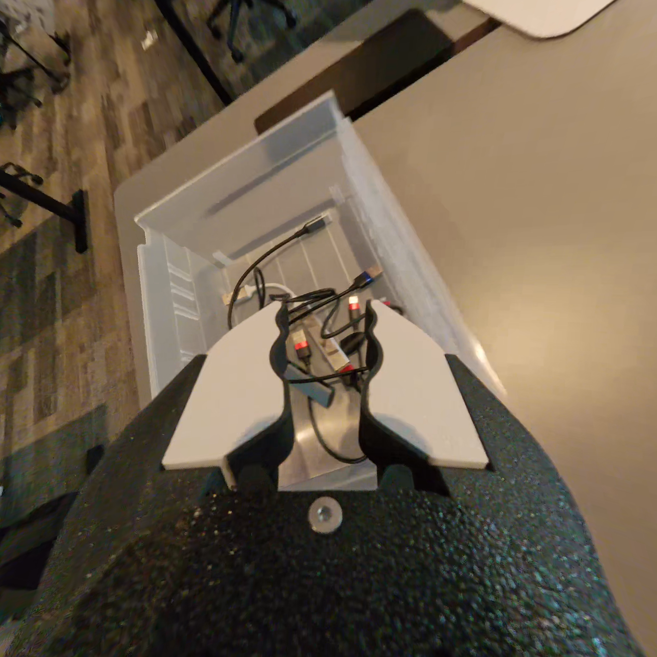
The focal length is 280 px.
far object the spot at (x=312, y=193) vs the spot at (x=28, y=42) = The spot at (x=28, y=42)
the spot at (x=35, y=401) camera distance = 1.62 m
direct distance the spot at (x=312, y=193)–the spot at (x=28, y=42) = 5.53 m
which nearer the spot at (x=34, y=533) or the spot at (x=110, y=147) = The spot at (x=34, y=533)
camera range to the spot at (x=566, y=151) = 0.25 m
